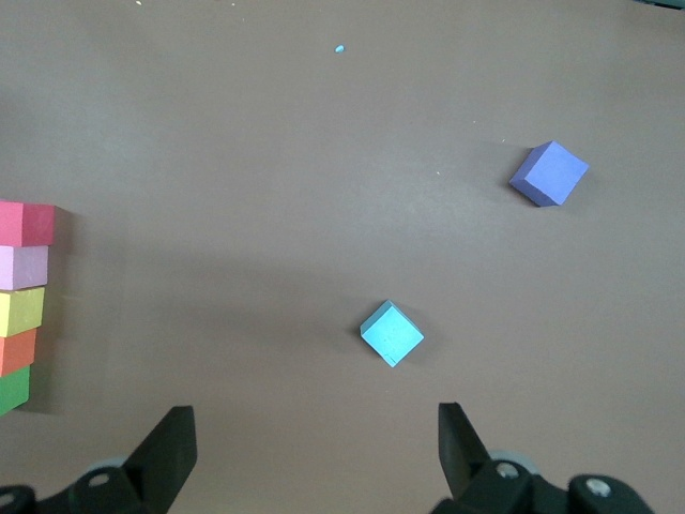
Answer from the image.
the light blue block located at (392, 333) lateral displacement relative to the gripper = right 7.8 cm
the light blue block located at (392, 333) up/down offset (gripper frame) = down 8.5 cm
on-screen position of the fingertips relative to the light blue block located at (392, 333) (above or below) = below
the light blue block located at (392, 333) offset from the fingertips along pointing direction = 38.2 cm
